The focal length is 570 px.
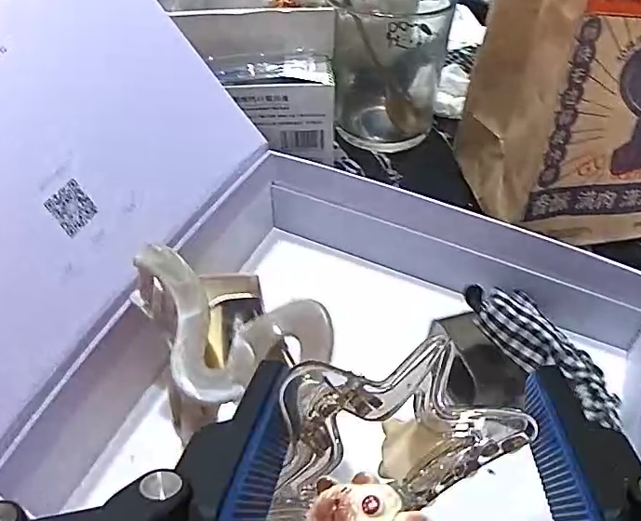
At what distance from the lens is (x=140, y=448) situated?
9.71 inches

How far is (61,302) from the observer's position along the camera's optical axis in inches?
8.52

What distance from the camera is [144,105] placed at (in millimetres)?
260

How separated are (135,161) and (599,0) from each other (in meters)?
0.223

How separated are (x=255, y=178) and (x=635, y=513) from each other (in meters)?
0.259

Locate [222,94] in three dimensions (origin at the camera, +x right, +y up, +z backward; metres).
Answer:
(-0.054, 0.087, -0.293)

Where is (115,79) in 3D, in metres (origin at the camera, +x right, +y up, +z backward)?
(-0.100, 0.084, -0.251)

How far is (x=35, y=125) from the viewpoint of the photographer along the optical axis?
0.221m

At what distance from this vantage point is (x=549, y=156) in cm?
27.5

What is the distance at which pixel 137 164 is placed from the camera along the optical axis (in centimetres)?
25.1

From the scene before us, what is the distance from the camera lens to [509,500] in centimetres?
22.6

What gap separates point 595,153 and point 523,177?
4.4 cm

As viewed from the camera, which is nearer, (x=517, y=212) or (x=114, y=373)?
(x=114, y=373)

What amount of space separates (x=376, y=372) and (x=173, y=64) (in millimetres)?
185

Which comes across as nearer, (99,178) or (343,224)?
(99,178)

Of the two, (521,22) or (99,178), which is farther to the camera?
(521,22)

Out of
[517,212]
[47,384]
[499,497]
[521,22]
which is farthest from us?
[517,212]

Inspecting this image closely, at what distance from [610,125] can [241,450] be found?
0.857 ft

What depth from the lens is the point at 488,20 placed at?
290 mm

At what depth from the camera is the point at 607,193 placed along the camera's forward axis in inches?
11.82

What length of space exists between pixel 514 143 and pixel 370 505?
0.241m

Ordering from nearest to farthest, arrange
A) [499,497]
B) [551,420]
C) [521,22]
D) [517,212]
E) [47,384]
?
[551,420]
[47,384]
[499,497]
[521,22]
[517,212]

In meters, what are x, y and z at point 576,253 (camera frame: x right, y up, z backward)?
(0.122, 0.002, -0.254)
